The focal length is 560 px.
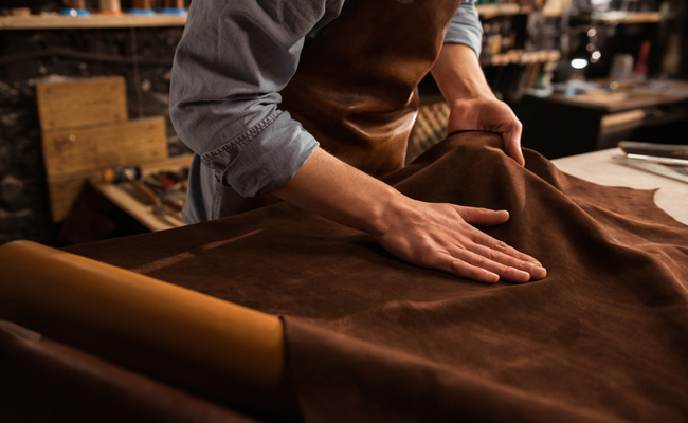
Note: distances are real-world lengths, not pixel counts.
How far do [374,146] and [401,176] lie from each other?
10 cm

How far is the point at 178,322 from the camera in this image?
565mm

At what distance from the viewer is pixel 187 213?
4.75 feet

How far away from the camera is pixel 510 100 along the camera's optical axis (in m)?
4.29

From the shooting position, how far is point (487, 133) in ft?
4.29

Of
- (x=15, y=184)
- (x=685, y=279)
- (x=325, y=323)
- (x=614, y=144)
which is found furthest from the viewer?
(x=614, y=144)

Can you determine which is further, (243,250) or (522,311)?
(243,250)

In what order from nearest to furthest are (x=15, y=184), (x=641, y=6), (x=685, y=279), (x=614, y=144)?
1. (x=685, y=279)
2. (x=15, y=184)
3. (x=614, y=144)
4. (x=641, y=6)

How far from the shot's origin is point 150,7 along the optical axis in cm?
280

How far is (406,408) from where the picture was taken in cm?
51

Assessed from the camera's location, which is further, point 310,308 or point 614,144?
point 614,144

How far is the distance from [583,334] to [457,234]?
280 millimetres

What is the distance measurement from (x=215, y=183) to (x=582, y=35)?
456 cm

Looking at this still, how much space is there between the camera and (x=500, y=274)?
875 millimetres

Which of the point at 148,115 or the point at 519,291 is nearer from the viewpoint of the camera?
the point at 519,291

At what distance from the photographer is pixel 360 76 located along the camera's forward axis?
1159 mm

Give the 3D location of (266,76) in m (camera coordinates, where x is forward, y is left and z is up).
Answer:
(0.94, 0.13, 0.23)

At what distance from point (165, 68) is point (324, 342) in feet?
9.31

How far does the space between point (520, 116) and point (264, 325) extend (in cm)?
405

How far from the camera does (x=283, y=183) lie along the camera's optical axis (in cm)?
93

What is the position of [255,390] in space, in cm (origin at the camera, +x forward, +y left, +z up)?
(56, 9, -18)

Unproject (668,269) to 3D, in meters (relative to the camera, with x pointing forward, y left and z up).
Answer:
(0.87, -0.50, -0.09)

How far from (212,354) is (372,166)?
0.83 meters
